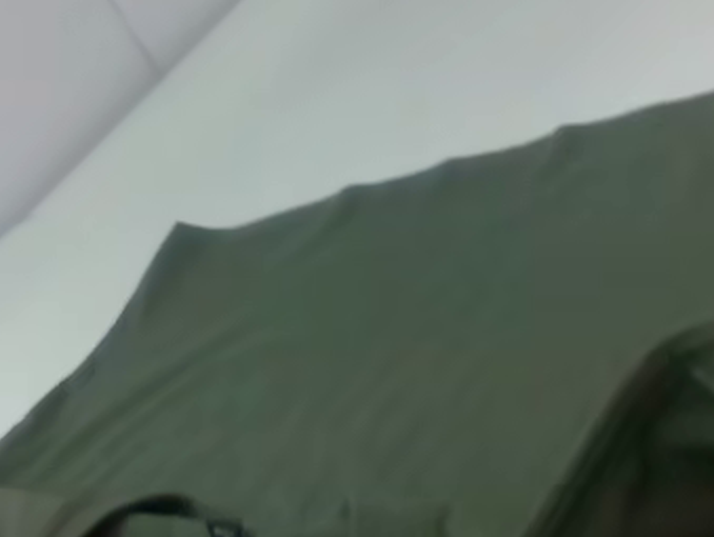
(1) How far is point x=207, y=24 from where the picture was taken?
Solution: 126.2 cm.
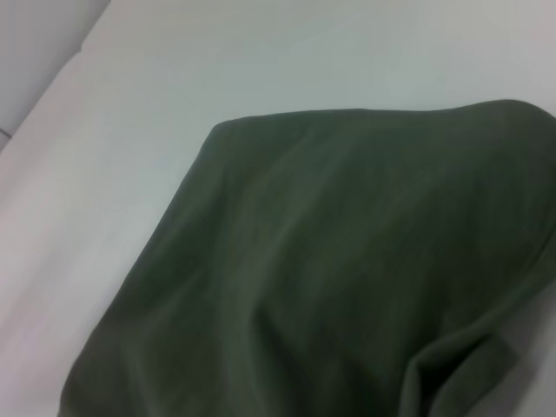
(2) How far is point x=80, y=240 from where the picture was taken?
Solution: 47.9 cm.
